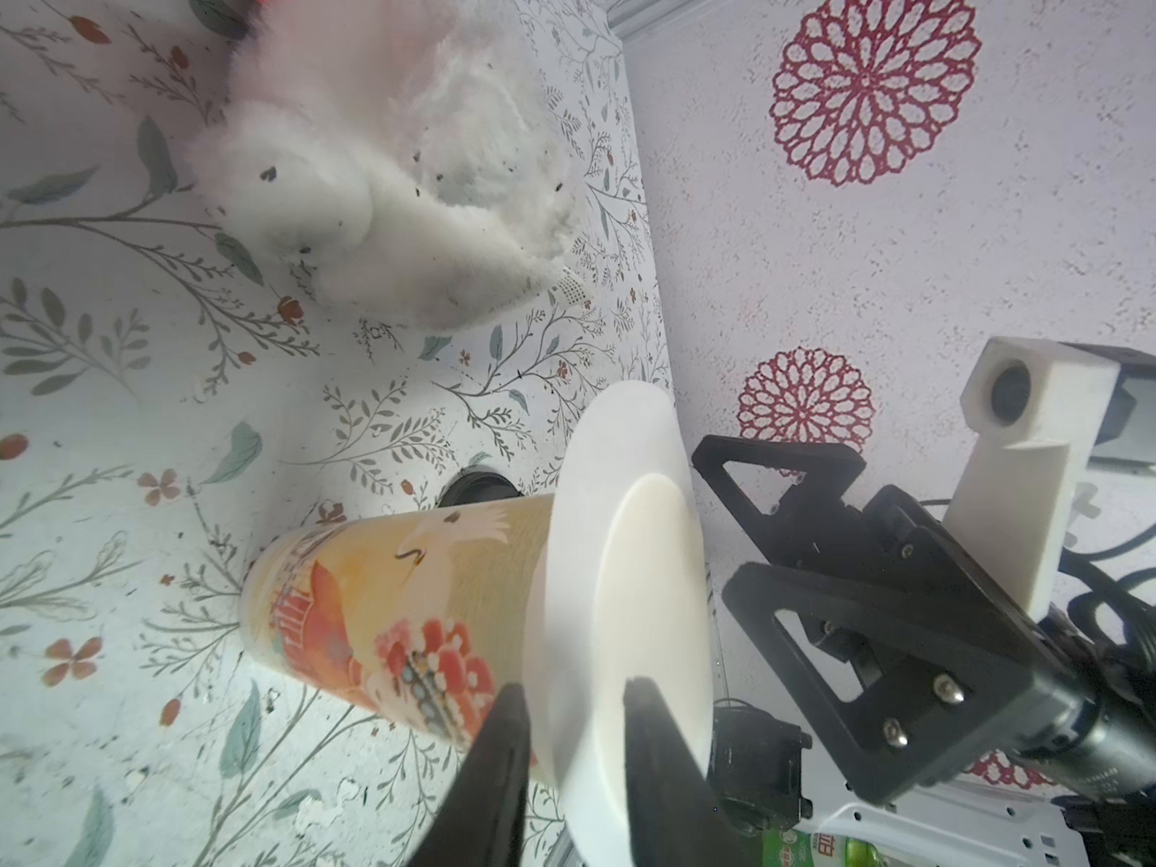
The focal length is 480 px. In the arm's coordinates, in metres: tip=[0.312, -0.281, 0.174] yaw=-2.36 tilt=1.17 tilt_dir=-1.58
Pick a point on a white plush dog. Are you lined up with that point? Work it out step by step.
White plush dog: pixel (457, 173)
Where the gripper would land if it went straight down: (590, 703)
Offset right in the image ≈ 0.008 m (measured parallel to the ground, though from here the point appears left of the landing spot)
Offset up in the image ≈ 0.144 m
Image right, in the arm's axes = (cos(yaw), sin(yaw)) = (cos(-2.36), sin(-2.36)) = (-0.710, -0.704)
Image up, in the arm's axes = (-sin(yaw), cos(yaw)) = (0.704, -0.710)
Move = offset right * image right + offset up * image up = 0.008 * (-0.710, -0.704) + 0.144 * (0.704, -0.710) = (0.096, -0.108) m
Target = tip + move = (0.312, -0.281) + (0.096, -0.108) = (0.408, -0.389) m
Length of the move = sqrt(0.096^2 + (-0.108)^2) = 0.144 m
Lined up (within 0.02 m)? 0.144 >= 0.02, so no
